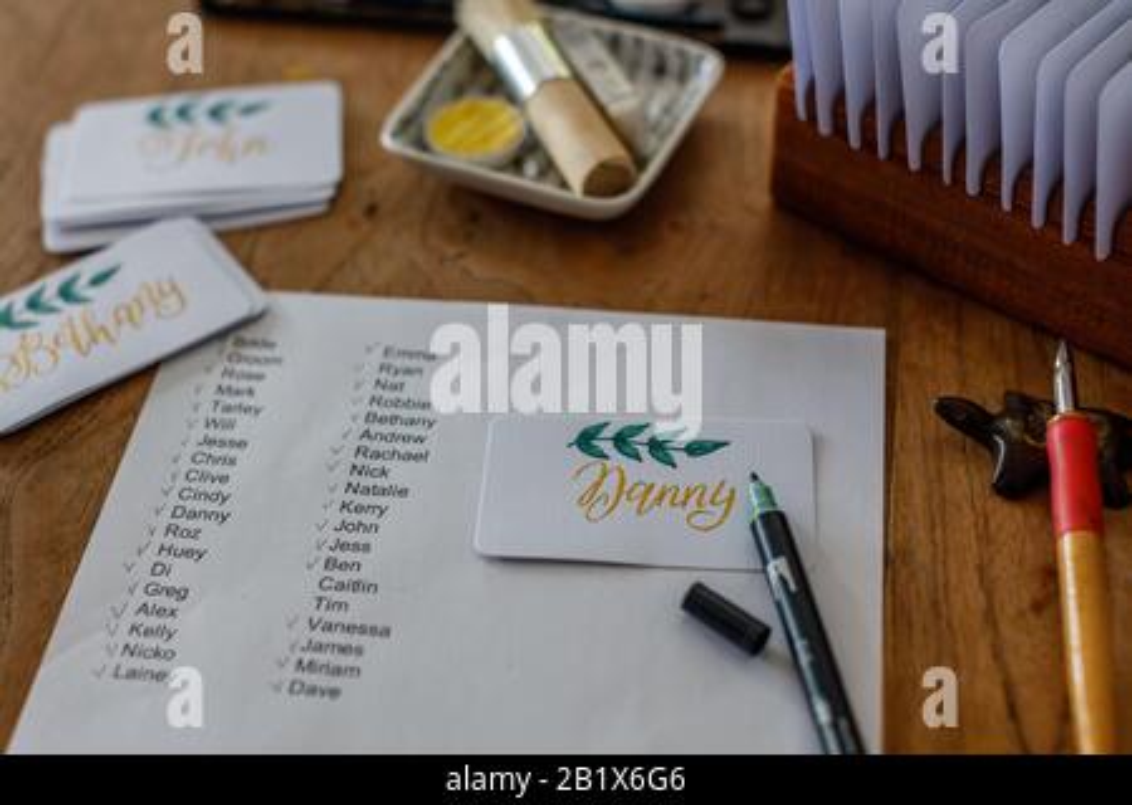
**Question:** how far apart the spot at x=979, y=484 and the name tag card at x=637, y=491
A: 20.8 cm
B: 9.8 cm
**Answer:** B

**Question:** Compute the depth of the green brush pen at x=803, y=625 in camera coordinates.
A: 93.2 cm
B: 30.5 cm
C: 17.4 cm
D: 53.3 cm
**Answer:** D

**Question:** Which is farther out, the name tag card at x=637, y=491 or the round yellow ink pan?
A: the name tag card
B: the round yellow ink pan
**Answer:** B

**Question:** how far away is the spot at x=740, y=393 from the camera in this shot
A: 107.2 cm
B: 59.8 cm
C: 33.4 cm
**Answer:** B

**Question:** Depth to the spot at x=1002, y=461, please.
A: 30.1 cm
B: 56.7 cm
**Answer:** B

